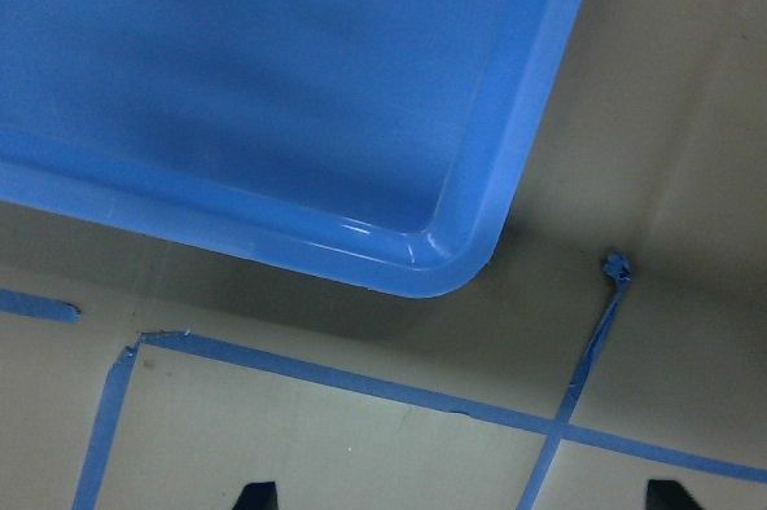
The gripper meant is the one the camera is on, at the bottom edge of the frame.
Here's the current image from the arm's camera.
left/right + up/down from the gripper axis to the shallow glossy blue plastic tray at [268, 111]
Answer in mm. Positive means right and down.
-79, -118
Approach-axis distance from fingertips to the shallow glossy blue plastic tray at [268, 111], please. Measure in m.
0.12
